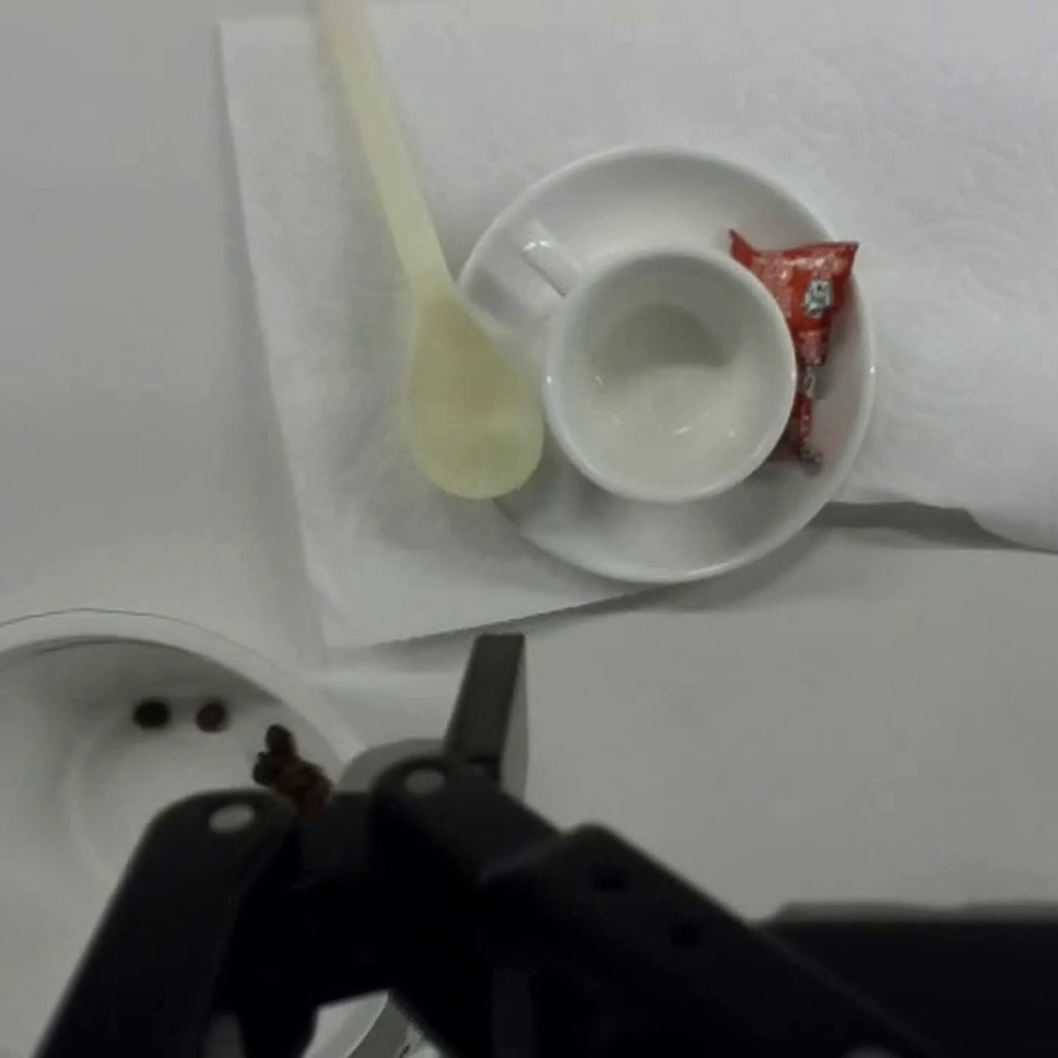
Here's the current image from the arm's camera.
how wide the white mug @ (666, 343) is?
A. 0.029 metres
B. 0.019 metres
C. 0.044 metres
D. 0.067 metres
D
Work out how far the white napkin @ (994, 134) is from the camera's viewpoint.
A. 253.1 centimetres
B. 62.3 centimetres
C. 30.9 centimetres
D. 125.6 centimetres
C
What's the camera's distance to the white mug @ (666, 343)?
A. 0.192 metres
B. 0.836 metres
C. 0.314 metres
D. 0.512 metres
C
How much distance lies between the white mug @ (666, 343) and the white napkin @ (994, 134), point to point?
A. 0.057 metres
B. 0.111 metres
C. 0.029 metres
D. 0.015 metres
B
